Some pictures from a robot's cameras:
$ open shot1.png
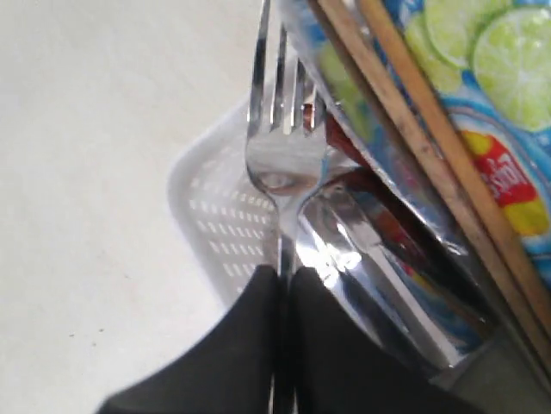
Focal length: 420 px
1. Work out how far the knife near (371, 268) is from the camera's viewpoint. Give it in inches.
~6.2 inches
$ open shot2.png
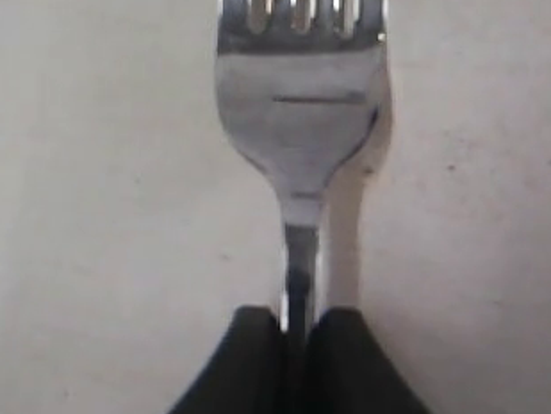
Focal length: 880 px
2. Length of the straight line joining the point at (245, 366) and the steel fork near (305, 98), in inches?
~1.8 inches
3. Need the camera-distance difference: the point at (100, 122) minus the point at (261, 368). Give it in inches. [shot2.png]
~2.0 inches
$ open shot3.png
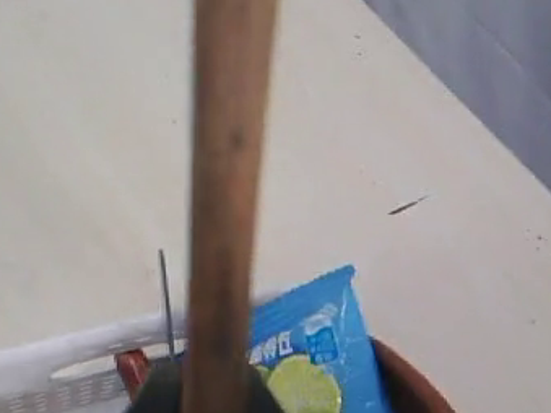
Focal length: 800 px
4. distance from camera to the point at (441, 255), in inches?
~15.9 inches
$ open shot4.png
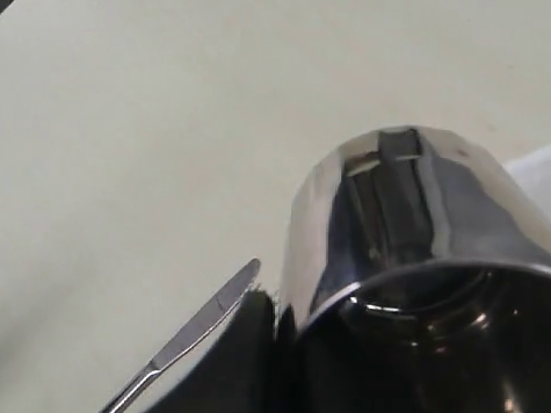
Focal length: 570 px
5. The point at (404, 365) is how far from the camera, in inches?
~5.7 inches
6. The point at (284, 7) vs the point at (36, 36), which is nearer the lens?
the point at (284, 7)
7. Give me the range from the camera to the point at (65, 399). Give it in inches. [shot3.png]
~12.8 inches
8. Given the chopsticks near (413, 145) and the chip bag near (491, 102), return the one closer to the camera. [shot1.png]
the chip bag
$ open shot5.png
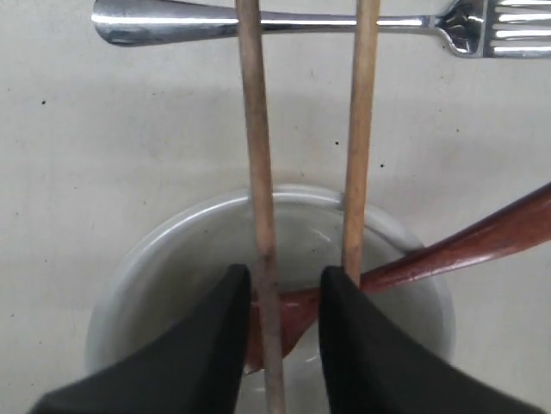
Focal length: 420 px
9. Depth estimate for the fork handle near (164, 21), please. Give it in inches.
~6.6 inches
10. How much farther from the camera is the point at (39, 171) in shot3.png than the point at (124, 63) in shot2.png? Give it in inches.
8.5 inches
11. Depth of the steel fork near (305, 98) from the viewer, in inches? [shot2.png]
~5.1 inches
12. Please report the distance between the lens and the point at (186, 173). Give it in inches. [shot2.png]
~5.7 inches
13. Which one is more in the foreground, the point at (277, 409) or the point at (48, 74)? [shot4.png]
the point at (277, 409)
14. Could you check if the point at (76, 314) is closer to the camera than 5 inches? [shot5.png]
no
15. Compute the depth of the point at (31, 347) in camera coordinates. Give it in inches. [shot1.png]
~11.2 inches
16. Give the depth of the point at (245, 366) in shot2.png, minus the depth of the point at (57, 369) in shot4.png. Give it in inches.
-12.8 inches
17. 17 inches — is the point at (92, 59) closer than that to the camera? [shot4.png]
no
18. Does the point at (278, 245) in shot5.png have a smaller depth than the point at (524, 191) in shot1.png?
no
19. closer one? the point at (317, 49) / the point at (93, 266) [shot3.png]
the point at (93, 266)
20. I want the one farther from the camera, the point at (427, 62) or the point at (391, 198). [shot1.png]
the point at (391, 198)
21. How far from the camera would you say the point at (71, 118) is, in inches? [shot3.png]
~15.0 inches
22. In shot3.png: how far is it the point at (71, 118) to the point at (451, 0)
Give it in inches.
~24.0 inches
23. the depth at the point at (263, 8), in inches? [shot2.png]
~5.5 inches
